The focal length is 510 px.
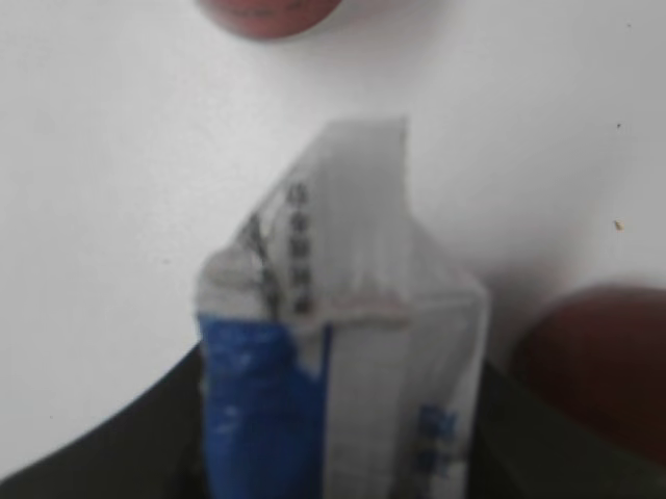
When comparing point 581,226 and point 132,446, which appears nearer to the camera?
point 132,446

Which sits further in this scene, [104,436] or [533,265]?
[533,265]

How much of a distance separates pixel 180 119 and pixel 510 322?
102 millimetres

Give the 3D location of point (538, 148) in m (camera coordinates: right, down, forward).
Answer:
(0.052, -0.021, 0.130)

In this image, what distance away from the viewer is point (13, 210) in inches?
5.46

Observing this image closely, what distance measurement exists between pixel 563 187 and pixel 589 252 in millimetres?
18

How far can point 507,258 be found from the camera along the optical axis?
0.441 feet

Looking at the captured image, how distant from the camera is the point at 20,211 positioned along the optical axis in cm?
13.9

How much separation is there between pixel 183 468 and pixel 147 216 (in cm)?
8.9

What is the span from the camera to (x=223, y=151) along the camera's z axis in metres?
0.134

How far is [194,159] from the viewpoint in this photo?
5.29 inches

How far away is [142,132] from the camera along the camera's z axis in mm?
134

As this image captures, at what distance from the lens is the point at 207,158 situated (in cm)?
13.4

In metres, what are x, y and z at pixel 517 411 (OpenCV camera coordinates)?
(0.026, 0.026, 0.074)

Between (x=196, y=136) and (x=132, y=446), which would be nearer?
(x=132, y=446)

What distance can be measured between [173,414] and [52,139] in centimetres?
9.5

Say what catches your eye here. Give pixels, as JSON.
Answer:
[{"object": "milk", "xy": [343, 364]}]

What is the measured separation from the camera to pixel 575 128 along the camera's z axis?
0.129 metres
